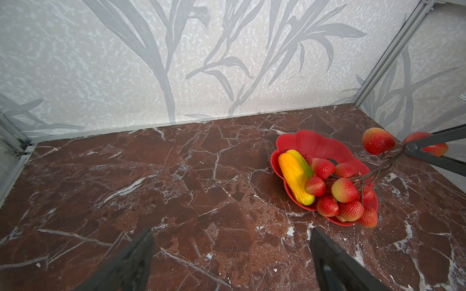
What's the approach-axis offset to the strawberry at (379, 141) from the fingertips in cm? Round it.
15 centimeters

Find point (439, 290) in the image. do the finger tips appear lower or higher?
higher

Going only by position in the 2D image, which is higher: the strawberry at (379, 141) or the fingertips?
the strawberry at (379, 141)

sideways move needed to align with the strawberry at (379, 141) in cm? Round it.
22 centimeters to the right

